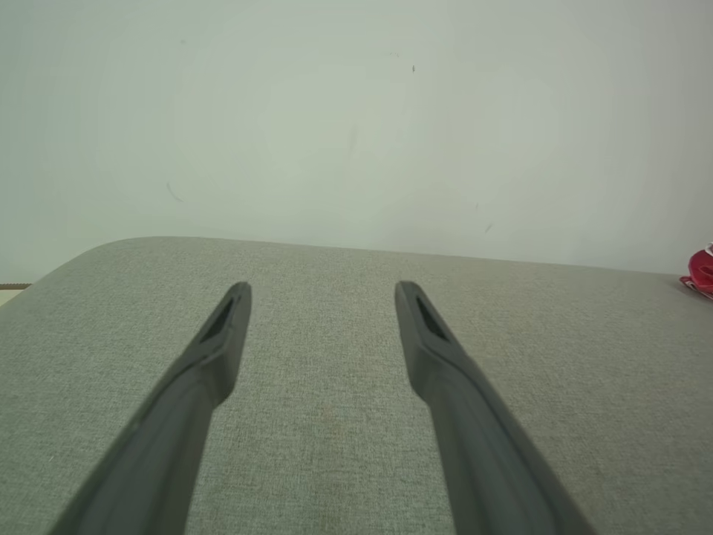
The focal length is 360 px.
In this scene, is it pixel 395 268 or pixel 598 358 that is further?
pixel 395 268

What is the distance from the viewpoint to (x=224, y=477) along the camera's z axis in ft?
0.600

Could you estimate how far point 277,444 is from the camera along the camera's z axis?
20.3cm

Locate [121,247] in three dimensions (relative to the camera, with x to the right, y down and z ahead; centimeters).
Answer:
(-30.4, -2.8, 43.5)

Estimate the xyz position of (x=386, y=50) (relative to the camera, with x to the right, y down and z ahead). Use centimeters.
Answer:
(4.4, -32.7, 55.4)

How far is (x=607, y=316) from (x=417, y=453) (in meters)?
0.274

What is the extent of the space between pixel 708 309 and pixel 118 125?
846 millimetres

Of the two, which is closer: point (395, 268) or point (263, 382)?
point (263, 382)

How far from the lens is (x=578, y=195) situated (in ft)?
2.137

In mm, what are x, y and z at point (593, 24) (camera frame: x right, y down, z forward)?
(350, -360, 562)

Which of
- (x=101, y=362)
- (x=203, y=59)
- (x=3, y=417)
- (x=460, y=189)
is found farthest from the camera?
(x=460, y=189)

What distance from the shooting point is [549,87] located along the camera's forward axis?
58.7cm

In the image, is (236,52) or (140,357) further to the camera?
(236,52)

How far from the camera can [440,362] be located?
0.079 m

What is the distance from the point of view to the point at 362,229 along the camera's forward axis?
64.8cm

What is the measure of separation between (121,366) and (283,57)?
19.76 inches

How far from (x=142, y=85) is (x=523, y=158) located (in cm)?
62.5

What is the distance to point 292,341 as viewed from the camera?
28.0 cm

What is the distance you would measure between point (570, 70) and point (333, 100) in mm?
365

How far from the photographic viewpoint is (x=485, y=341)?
1.015 feet

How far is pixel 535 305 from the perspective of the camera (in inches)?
14.82

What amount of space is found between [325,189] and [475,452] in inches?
22.98

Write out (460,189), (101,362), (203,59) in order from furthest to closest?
(460,189), (203,59), (101,362)
